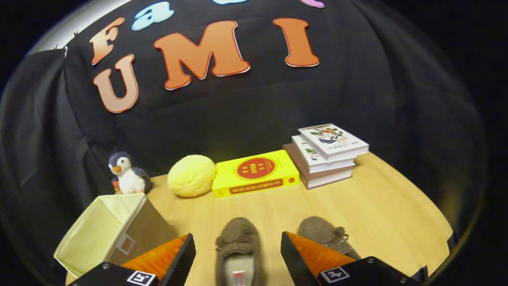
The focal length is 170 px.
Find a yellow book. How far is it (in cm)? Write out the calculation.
Pixel: (256, 173)
Edge pixels: (212, 181), (294, 166)
Size in the image = √((294 − 212)² + (181 − 166)²) = 83 px
Physical size ≈ 24.9 cm
Distance = focal length × physical size ÷ size in the image = 170 × 24.9 ÷ 83 = 51.0 cm
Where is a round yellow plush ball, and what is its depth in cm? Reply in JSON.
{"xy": [192, 175], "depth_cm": 47.7}
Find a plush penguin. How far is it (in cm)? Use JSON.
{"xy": [127, 174], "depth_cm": 53.7}
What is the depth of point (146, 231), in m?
0.262
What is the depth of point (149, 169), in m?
0.839
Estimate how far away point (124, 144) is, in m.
0.777
